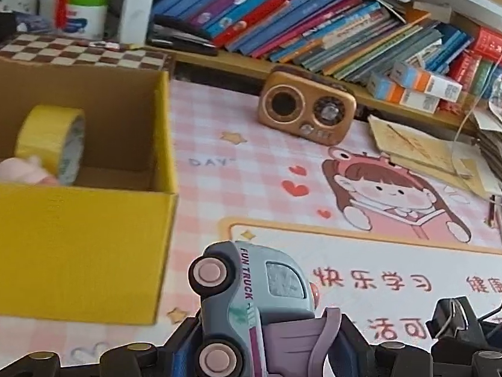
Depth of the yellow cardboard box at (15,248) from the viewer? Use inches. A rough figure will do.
10

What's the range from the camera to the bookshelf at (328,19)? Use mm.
777

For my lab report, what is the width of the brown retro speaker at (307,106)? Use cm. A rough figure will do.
9

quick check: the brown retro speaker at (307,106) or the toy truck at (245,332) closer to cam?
toy truck

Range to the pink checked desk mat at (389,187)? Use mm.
614

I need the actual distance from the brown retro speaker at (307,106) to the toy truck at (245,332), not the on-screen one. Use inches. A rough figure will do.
21

